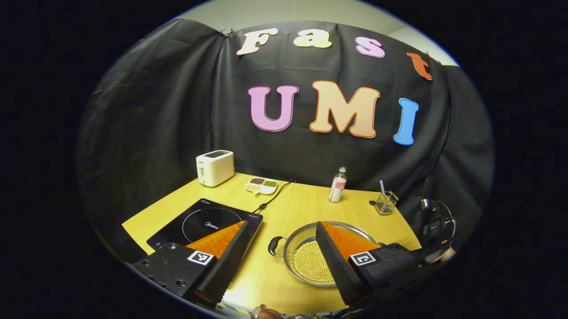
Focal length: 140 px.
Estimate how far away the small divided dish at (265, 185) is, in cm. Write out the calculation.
Real span ≈ 15.7 cm
Edge pixels: (246, 183), (276, 188)
Span in pixels = √((276 − 246)² + (188 − 183)²) = 30 px
Distance from the camera = focal length × real span / span in pixels = 140 × 15.7 / 30 = 73.3 cm
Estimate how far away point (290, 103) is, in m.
0.676
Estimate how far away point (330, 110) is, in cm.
63.2
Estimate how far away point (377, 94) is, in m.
0.523
